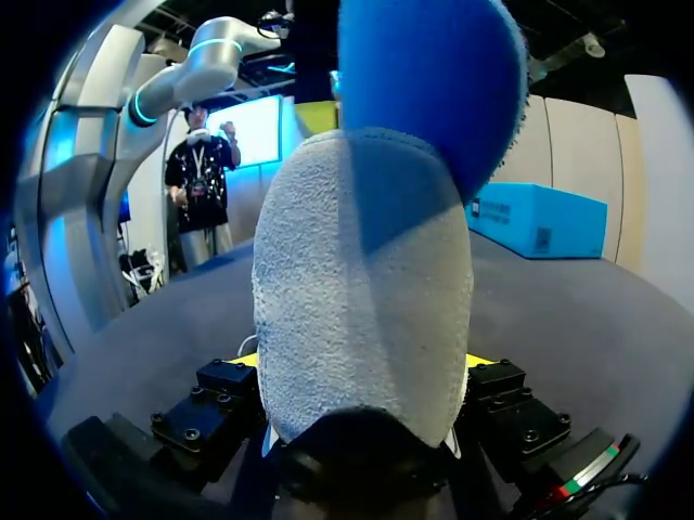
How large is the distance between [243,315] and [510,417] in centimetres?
23.2

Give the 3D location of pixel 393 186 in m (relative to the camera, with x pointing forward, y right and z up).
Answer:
(0.055, 0.008, 0.020)

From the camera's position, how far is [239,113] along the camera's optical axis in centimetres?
151.0

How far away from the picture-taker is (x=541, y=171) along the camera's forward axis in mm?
1357

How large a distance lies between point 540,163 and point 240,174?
2.666 m

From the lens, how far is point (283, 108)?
159.3cm

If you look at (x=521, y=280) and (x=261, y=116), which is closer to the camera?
(x=521, y=280)

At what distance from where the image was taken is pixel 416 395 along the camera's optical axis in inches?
2.09

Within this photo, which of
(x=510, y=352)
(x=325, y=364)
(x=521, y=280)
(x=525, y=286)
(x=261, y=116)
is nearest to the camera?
(x=325, y=364)

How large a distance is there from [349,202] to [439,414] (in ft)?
0.217

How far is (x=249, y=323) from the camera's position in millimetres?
195

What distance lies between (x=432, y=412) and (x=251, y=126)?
7.333 ft

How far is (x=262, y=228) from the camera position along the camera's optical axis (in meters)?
0.063

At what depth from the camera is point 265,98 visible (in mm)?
1487

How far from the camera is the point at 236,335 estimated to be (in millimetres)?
175

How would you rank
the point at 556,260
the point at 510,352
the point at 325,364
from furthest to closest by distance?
1. the point at 556,260
2. the point at 510,352
3. the point at 325,364

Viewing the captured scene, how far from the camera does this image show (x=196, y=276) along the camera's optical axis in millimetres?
316

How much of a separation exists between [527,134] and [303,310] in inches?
86.29

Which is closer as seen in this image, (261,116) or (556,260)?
(556,260)

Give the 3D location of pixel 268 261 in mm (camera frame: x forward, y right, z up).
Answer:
(61, -27, 1)

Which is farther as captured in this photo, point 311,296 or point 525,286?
point 525,286

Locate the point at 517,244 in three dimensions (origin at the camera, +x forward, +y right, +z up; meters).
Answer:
(0.376, 0.309, 0.044)
